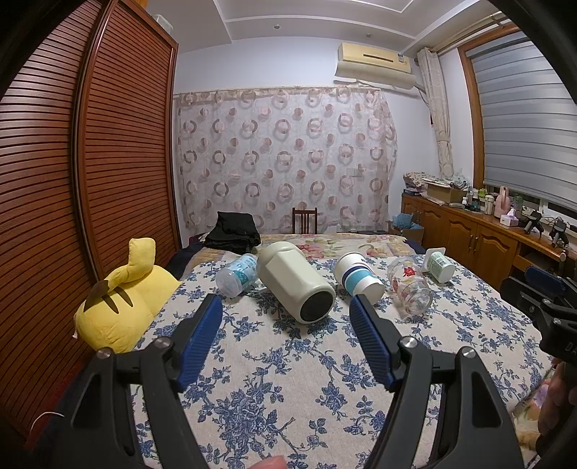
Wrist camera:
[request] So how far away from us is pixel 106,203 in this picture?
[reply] 0.63 m
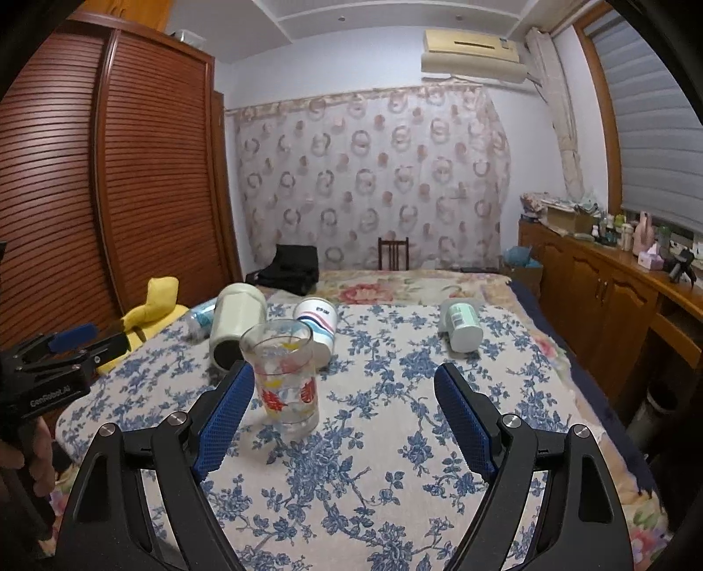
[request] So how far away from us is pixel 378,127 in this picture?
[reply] 1.79 m
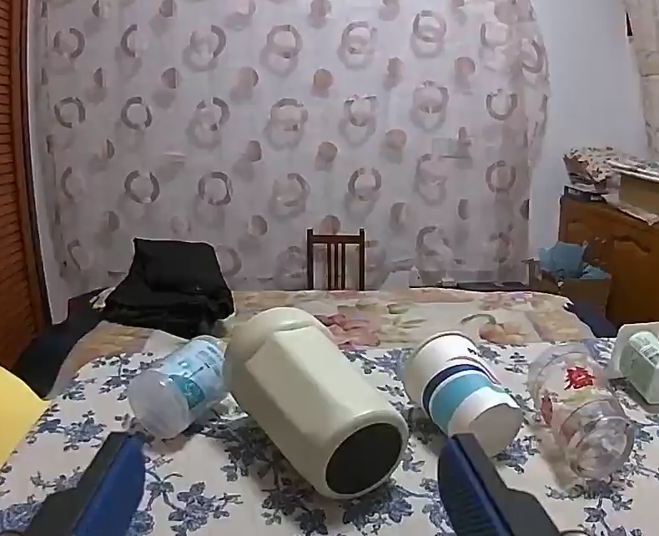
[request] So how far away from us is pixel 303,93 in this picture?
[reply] 2.04 m
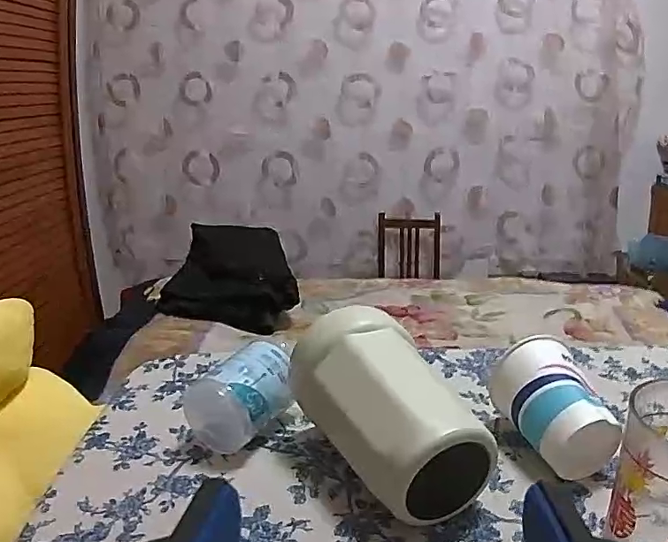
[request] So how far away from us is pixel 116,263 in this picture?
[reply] 2.22 m
